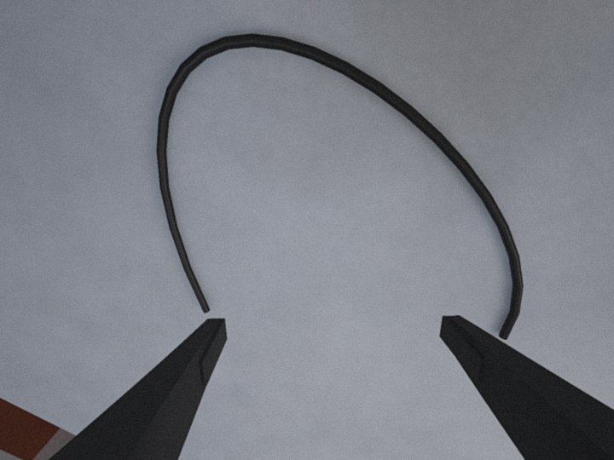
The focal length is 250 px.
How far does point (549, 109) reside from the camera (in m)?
0.139

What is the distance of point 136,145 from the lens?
6.89 inches

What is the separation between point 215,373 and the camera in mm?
277

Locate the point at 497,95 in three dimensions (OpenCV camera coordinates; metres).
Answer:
(0.105, -0.074, 0.139)

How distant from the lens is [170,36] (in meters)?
0.145

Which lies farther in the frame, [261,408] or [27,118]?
[261,408]

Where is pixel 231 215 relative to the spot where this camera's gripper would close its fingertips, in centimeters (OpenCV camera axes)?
(-6.8, -5.3, 8.0)

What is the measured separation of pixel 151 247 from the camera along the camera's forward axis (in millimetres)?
212

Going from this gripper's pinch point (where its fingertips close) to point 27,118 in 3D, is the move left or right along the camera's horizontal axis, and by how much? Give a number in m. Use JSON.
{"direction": "left", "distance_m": 0.206}

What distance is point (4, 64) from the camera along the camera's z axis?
0.162 meters

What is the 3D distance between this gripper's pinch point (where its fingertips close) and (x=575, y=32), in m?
0.185

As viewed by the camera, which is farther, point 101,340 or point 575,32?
point 101,340

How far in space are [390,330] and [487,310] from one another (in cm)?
7.7

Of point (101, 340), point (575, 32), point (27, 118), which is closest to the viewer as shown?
point (575, 32)

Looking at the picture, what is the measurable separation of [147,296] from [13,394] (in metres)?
0.327

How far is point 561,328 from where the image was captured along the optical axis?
0.655 ft

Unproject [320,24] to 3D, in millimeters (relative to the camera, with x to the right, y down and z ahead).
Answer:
(7, -110, 134)

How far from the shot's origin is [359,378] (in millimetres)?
253

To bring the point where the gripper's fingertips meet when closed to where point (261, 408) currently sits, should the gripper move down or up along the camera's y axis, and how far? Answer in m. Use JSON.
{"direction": "down", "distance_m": 0.167}

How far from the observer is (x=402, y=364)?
0.779ft

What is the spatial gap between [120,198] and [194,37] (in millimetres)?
128

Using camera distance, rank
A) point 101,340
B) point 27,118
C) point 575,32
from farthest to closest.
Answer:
point 101,340, point 27,118, point 575,32

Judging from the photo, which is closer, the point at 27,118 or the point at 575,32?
the point at 575,32

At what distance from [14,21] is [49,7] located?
0.027 meters

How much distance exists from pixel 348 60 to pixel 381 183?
0.074 metres

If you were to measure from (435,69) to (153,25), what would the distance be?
0.160 m

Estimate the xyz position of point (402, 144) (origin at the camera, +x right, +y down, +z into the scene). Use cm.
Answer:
(5.8, -5.3, 15.5)
